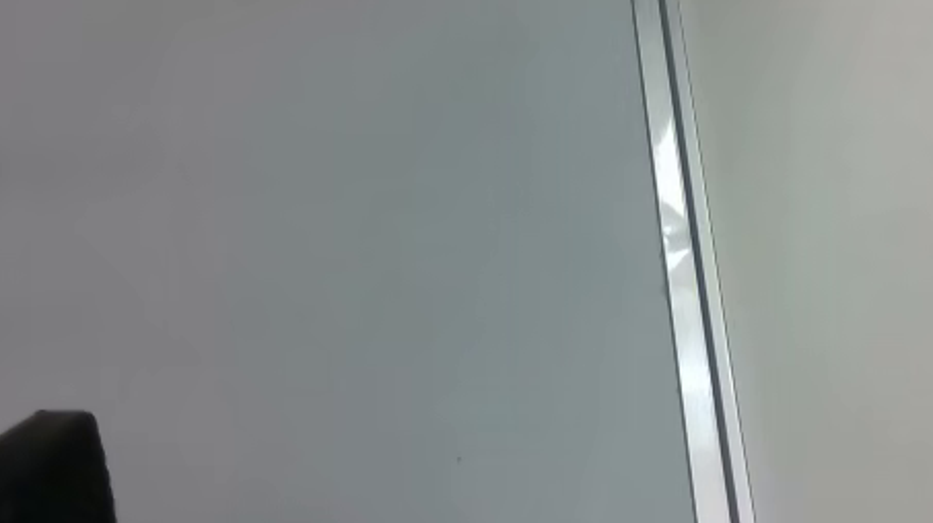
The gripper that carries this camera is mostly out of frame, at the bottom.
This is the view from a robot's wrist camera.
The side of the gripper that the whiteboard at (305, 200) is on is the left.
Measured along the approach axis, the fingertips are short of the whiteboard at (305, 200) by 310 mm.
